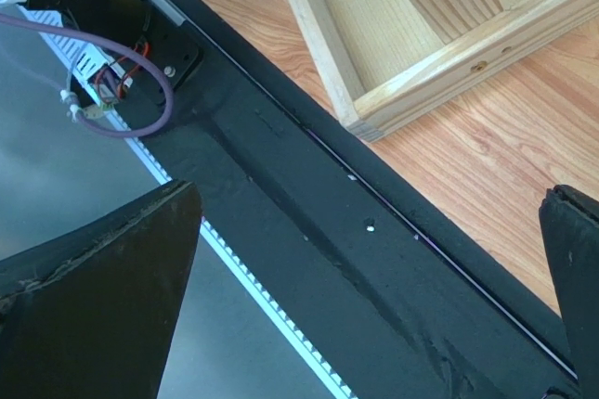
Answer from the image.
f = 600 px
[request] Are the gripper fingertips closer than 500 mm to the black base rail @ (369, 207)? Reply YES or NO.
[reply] YES.
